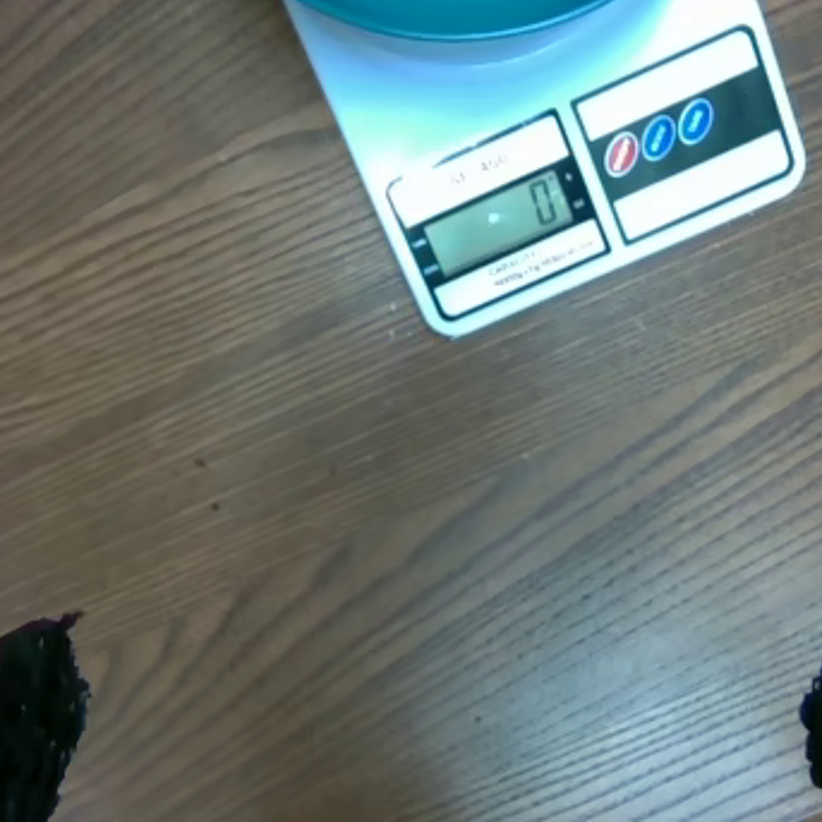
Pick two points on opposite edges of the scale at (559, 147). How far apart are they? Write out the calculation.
True size ≈ 15.2 cm
Opposite edges: (361, 173), (757, 2)
Size in the image = √((757 - 361)² + (173 - 2)²) = 431 px
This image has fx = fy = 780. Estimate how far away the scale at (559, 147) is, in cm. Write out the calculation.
Distance = focal length × true size / size in the image = 780 × 15.2 / 431 = 27.5 cm
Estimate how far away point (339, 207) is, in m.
0.305
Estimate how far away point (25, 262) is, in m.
0.311
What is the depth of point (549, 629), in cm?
32.5
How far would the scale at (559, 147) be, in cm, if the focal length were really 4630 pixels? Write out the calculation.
Distance = focal length × true size / size in the image = 4630 × 15.2 / 431 = 163.3 cm
